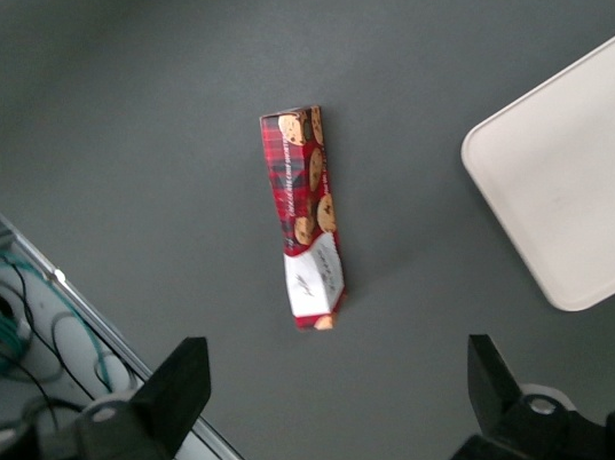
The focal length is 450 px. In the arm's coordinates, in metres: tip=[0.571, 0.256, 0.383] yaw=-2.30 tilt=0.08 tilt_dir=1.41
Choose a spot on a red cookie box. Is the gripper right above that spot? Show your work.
Red cookie box: at (301, 206)
Where the gripper would land: (376, 174)
Gap right in the image ≈ -0.073 m
Gap up in the image ≈ -0.019 m
Image right, in the arm's axes = (cos(yaw), sin(yaw)) = (cos(-2.30), sin(-2.30)) = (-0.666, -0.746)
Image up, in the arm's axes = (-sin(yaw), cos(yaw)) = (0.746, -0.666)
Move = gap right × image right + gap up × image up = -0.073 × (-0.666, -0.746) + (-0.019) × (0.746, -0.666) = (0.034, 0.067) m
New position = tip + move = (0.571, 0.256) + (0.034, 0.067) = (0.605, 0.323) m
Distance to move = √(0.034² + 0.067²) = 0.075 m
Lined up (within 0.02 m)? 0.075 ≥ 0.02, so no
